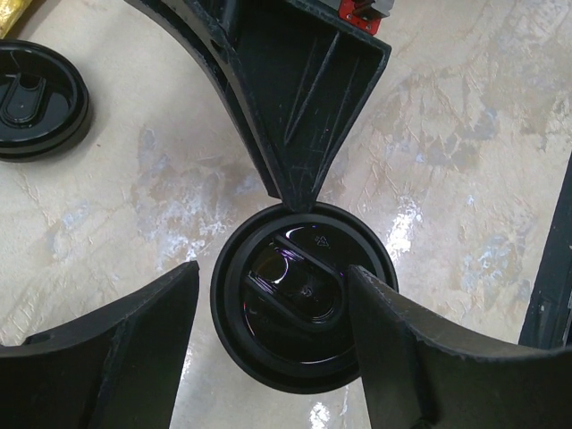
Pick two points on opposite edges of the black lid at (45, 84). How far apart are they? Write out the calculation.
Real size ≈ 8.1 cm
Edges: (45, 47), (45, 153)
Apparent size = 153 − 47 = 106 px
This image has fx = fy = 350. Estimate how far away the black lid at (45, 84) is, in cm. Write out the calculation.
Distance from the camera = focal length × real size / apparent size = 350 × 8.1 / 106 = 26.7 cm
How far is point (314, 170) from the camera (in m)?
0.155
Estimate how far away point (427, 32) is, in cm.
32.7
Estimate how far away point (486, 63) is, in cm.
32.4
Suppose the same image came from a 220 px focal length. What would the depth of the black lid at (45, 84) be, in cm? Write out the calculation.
Distance from the camera = focal length × real size / apparent size = 220 × 8.1 / 106 = 16.8 cm
